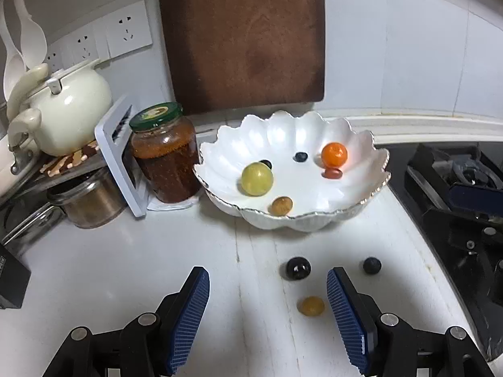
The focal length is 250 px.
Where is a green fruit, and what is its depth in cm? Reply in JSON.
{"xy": [257, 178], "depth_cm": 34.6}
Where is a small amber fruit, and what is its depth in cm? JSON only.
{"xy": [310, 305], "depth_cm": 23.0}
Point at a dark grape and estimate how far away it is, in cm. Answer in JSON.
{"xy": [297, 268], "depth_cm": 26.0}
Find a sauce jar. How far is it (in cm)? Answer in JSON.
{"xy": [165, 154], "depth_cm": 31.3}
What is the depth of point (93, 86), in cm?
27.1
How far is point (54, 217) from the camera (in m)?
0.385
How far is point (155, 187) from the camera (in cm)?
35.7
